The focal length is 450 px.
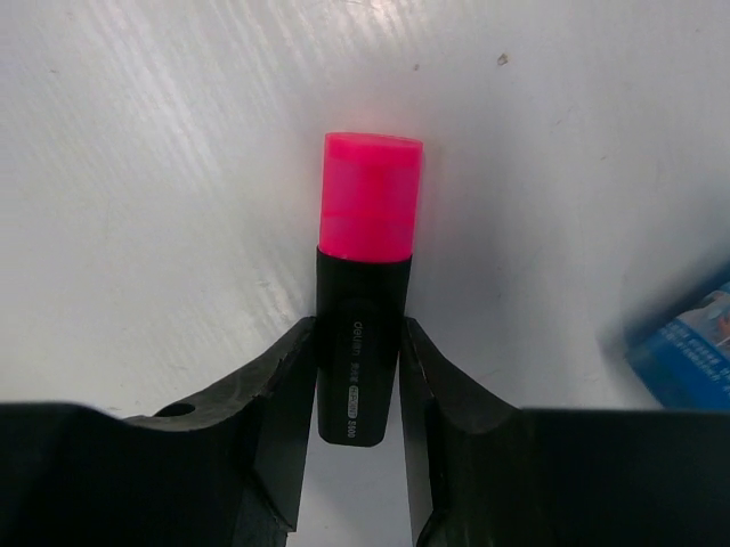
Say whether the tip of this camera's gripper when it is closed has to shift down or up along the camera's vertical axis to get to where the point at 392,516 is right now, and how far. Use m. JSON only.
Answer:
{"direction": "down", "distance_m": 0.083}

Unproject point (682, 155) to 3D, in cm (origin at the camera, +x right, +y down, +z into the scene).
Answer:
(8.6, -3.2, 12.4)

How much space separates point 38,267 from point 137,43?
81 mm

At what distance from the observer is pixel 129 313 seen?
0.15 meters

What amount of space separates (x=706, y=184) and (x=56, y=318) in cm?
21.1

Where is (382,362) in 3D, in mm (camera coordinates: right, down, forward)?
(2, 28, 133)

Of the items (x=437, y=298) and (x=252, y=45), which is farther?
(x=437, y=298)

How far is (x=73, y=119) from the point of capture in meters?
0.13

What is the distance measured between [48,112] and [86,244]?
4.0 centimetres

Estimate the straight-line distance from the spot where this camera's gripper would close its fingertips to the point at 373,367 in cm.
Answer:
2.0

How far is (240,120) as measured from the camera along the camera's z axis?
4.92 inches

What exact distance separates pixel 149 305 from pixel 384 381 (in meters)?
0.08

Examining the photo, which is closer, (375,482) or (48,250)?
(48,250)

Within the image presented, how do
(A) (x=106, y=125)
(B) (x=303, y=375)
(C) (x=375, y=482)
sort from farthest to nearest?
1. (C) (x=375, y=482)
2. (A) (x=106, y=125)
3. (B) (x=303, y=375)

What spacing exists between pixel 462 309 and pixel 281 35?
0.10m

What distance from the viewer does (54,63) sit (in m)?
0.12

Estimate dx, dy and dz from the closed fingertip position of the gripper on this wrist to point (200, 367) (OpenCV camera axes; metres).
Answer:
(-0.056, 0.015, 0.009)

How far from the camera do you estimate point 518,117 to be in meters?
0.12

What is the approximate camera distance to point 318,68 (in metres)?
0.12

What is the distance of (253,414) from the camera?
0.07 m

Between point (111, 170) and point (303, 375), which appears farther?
point (111, 170)

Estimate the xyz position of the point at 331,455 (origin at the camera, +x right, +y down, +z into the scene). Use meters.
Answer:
(-0.017, 0.071, 0.171)

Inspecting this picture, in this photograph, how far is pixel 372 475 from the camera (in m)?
0.17

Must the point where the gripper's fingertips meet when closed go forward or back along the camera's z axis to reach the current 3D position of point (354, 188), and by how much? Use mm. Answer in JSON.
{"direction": "back", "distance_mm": 35}

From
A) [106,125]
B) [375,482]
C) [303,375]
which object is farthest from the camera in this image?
[375,482]

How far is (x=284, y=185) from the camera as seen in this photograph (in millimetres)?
132

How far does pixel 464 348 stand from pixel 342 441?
0.05 metres
